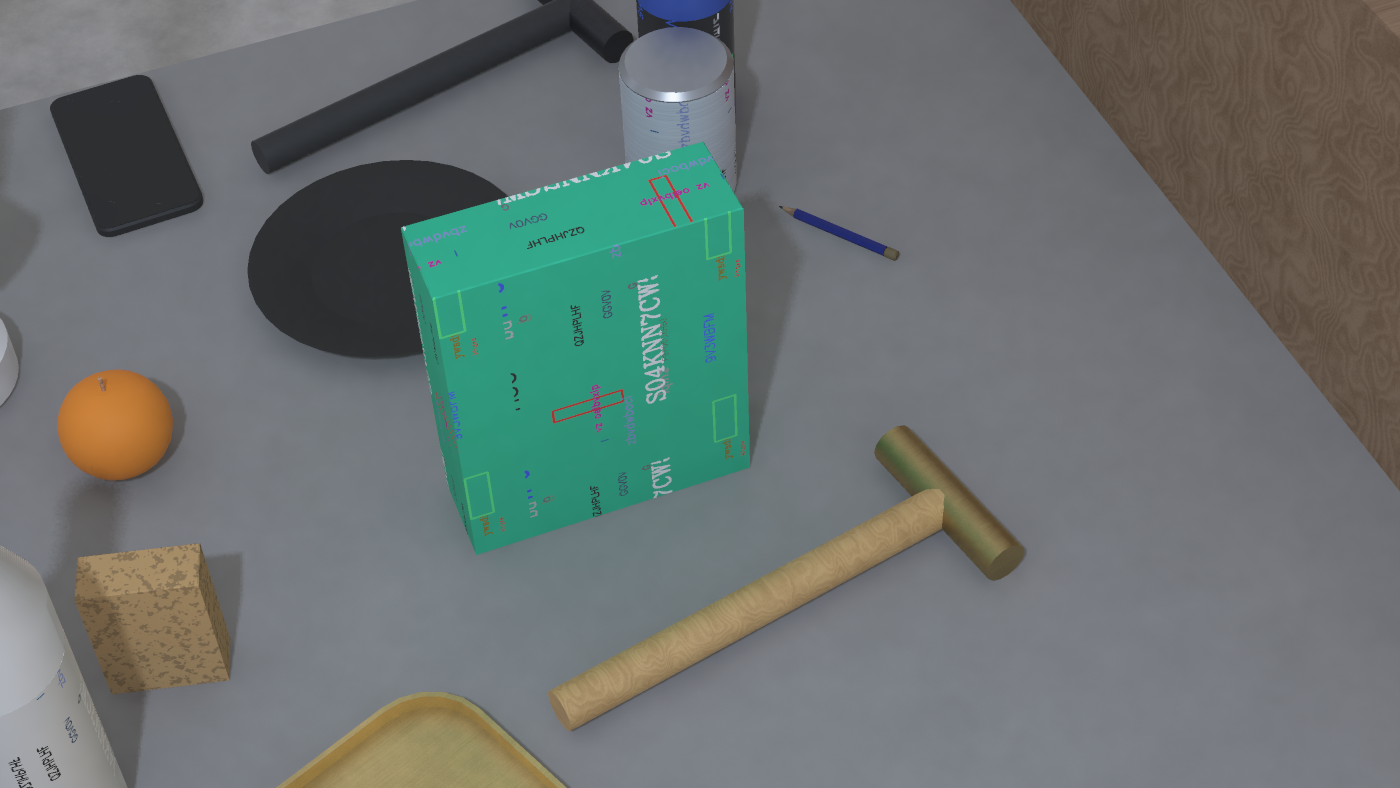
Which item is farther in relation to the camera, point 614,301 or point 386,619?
point 386,619

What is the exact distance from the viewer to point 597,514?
1.332 m

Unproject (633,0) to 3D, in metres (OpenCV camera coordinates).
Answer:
(-0.049, -0.291, 1.664)

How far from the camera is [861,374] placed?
1404mm

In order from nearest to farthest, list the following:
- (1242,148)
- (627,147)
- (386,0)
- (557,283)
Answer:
1. (557,283)
2. (1242,148)
3. (627,147)
4. (386,0)

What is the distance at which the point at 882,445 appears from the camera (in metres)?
1.337

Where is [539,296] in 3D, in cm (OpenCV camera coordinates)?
(-8.5, -5.1, 118.7)

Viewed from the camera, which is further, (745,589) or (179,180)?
(179,180)

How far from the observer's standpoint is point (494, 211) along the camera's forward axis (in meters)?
1.201

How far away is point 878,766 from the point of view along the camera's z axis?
1212mm

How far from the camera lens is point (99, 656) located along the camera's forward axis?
123.2cm

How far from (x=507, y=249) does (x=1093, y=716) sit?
407mm

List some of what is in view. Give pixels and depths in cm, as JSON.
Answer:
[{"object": "box", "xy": [153, 618], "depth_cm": 121.3}, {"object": "plate", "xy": [354, 254], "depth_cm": 148.6}]

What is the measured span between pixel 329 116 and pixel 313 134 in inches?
0.69

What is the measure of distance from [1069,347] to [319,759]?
53.3 centimetres

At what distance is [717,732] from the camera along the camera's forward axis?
1.230 m

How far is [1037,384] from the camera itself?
1.394m

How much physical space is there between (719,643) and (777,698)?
0.145 feet
